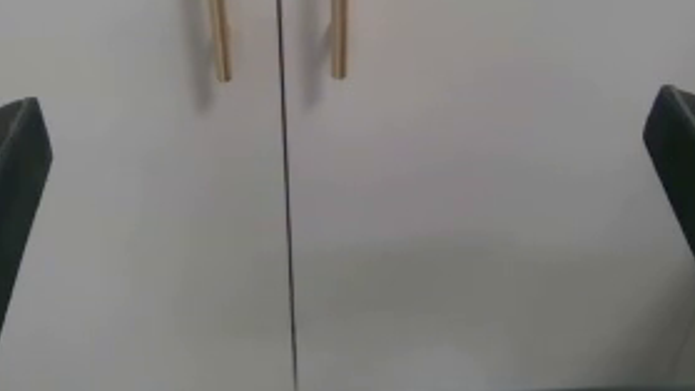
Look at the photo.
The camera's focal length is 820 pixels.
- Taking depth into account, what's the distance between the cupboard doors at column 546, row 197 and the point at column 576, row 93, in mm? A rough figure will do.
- 109 mm
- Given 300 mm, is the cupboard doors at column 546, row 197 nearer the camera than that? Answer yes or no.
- no
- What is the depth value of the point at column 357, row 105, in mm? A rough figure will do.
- 605 mm
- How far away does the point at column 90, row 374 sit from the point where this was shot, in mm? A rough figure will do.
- 804 mm
